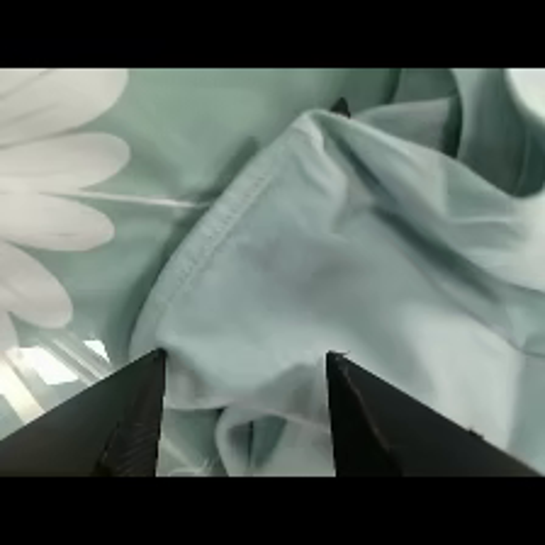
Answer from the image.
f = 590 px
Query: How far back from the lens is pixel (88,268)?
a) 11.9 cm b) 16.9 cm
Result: b) 16.9 cm
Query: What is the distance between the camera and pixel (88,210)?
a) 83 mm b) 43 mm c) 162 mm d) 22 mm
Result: c) 162 mm
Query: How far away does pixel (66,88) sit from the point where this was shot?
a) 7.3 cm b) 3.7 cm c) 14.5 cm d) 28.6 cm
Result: c) 14.5 cm
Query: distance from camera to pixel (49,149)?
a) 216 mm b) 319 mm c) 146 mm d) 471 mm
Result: c) 146 mm
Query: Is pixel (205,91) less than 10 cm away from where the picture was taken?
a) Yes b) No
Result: b) No
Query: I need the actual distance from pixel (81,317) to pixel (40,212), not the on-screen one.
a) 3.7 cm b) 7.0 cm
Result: a) 3.7 cm
